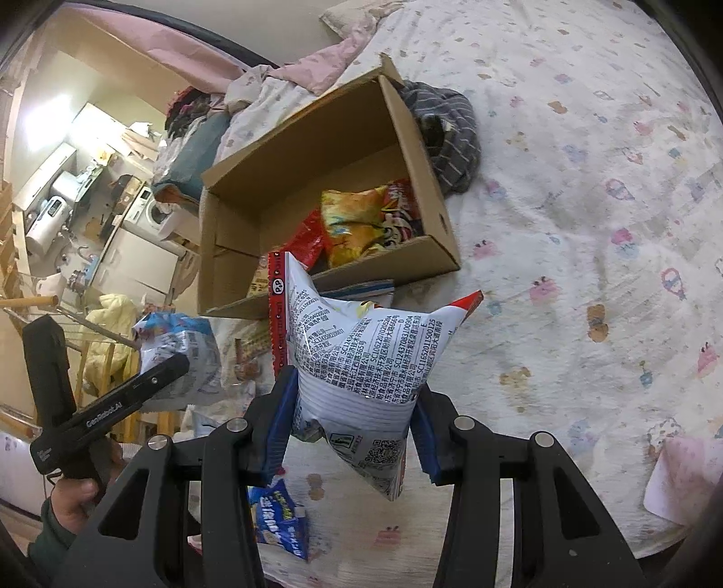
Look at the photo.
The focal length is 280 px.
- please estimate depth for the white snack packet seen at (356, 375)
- 9 centimeters.
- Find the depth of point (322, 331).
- 10 centimeters.
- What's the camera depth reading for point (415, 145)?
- 21 centimeters.
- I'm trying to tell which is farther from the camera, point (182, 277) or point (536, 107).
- Point (182, 277).
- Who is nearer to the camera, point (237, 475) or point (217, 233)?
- Point (237, 475).
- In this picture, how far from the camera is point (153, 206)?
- 227 centimeters.
